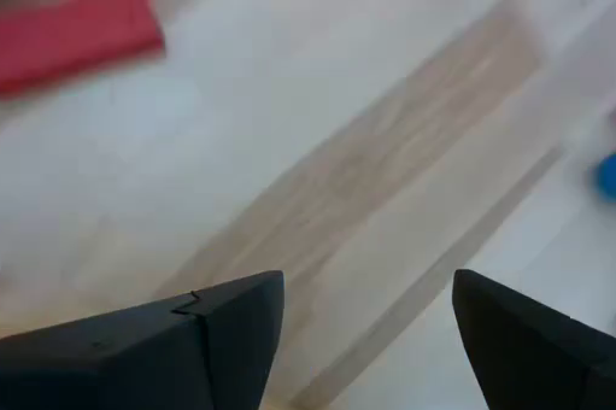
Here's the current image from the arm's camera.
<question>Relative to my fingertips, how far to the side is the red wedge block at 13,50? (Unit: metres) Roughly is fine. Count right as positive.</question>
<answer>-0.13</answer>
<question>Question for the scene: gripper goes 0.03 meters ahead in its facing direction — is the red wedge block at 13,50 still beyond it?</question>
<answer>yep</answer>
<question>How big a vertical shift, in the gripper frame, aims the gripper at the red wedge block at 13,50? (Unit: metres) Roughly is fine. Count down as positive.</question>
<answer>-0.07</answer>
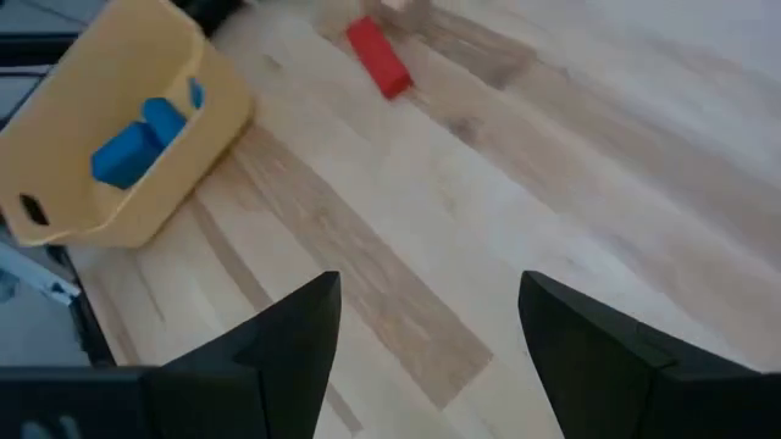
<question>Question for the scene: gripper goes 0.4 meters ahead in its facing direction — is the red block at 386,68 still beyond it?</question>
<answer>nope</answer>
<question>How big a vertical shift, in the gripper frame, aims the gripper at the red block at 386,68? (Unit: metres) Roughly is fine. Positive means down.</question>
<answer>-0.06</answer>
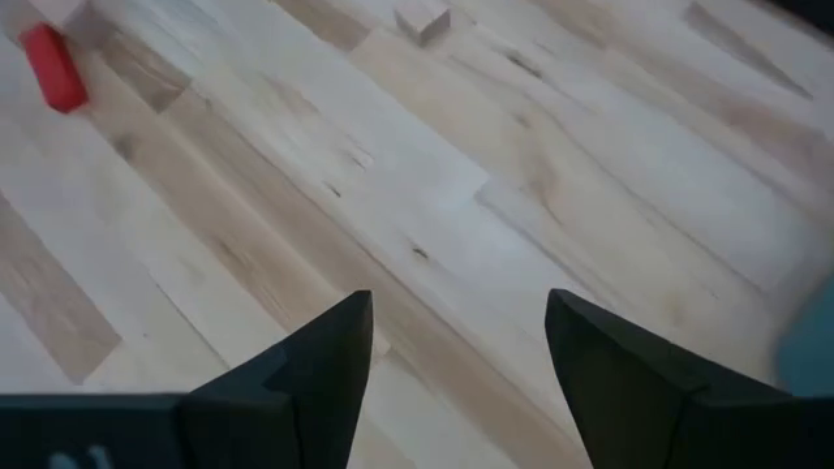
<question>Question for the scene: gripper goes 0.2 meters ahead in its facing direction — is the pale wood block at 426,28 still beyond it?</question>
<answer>yep</answer>
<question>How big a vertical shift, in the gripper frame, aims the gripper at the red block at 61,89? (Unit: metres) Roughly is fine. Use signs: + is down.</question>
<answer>-0.05</answer>
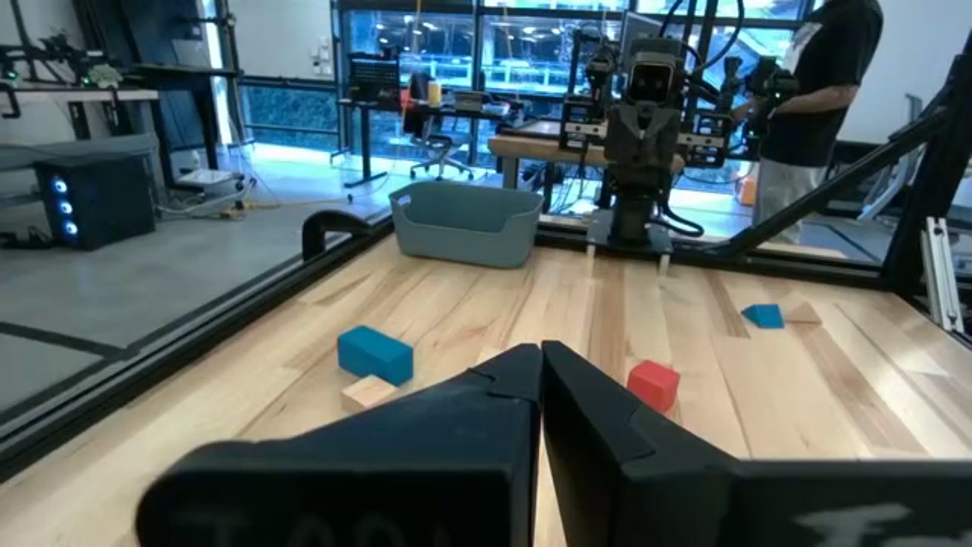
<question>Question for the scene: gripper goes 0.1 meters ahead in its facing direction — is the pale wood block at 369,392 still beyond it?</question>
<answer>yep</answer>
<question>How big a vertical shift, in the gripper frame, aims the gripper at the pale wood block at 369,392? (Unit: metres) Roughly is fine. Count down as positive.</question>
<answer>+0.15</answer>
